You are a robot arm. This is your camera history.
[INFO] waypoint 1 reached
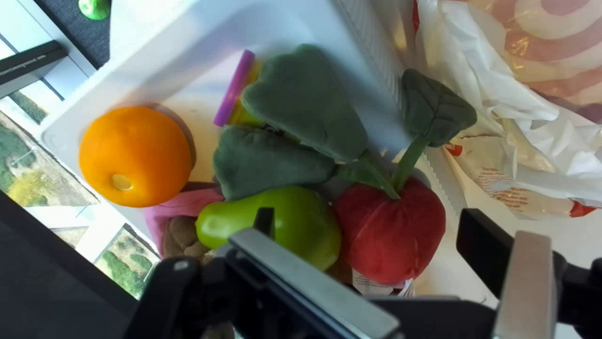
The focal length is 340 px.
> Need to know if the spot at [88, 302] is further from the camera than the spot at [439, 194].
Yes
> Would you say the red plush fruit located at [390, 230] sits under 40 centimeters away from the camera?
Yes
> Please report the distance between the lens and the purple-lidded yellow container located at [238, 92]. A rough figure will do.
About 19 centimeters
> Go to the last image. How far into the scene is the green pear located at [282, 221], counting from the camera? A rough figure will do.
About 20 centimeters
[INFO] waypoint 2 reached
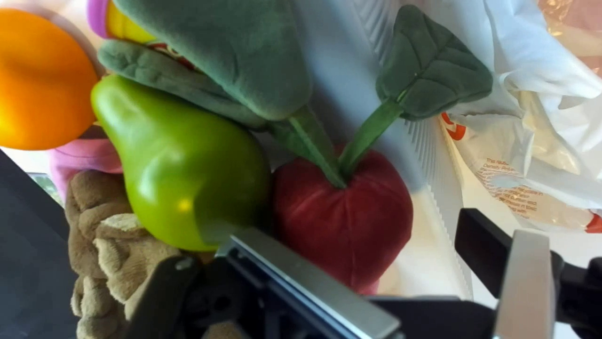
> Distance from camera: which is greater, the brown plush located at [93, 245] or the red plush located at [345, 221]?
The brown plush
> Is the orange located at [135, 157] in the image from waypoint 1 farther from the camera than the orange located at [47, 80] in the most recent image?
Yes
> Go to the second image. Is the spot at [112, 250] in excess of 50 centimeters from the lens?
No
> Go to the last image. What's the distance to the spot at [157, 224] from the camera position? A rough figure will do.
About 14 centimeters
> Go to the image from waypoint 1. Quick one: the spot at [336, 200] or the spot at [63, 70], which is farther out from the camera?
The spot at [63, 70]
